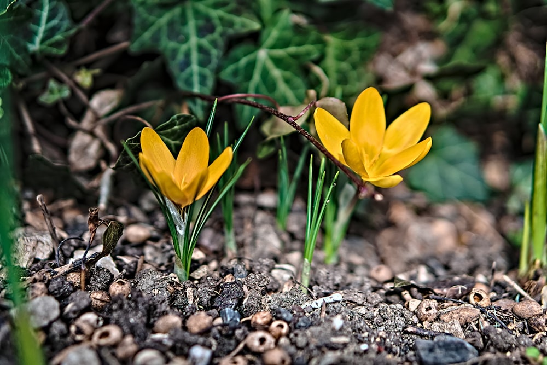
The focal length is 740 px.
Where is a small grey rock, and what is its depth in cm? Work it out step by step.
Position in the image: (43, 311)
Edge pixels: (30, 320), (56, 300)
Size in the image = √((56 - 30)² + (320 - 300)²) = 33 px
Physical size ≈ 1.3 cm
Depth = focal length · physical size / size in the image = 740 · 1.3 / 33 = 29.2 cm
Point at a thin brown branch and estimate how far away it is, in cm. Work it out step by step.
Position in the image: (298, 129)
Edge pixels: (184, 91), (372, 190)
Size in the image = √((372 - 184)² + (190 - 91)²) = 212 px
Physical size ≈ 9.2 cm
Depth = focal length · physical size / size in the image = 740 · 9.2 / 212 = 32.1 cm
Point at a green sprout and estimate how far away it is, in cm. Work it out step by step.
Position in the image: (314, 216)
Edge pixels: (304, 291), (323, 158)
Size in the image = √((323 - 304)² + (291 - 158)²) = 134 px
Physical size ≈ 5.9 cm
Depth = focal length · physical size / size in the image = 740 · 5.9 / 134 = 32.6 cm
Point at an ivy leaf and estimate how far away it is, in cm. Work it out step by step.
Position in the image: (273, 63)
Edge pixels: (238, 113), (309, 28)
Size in the image = √((309 - 238)² + (113 - 28)²) = 111 px
Physical size ≈ 5.8 cm
Depth = focal length · physical size / size in the image = 740 · 5.8 / 111 = 38.7 cm
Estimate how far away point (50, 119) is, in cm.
41.0
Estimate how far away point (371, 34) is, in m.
0.422
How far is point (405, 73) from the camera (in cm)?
46.7
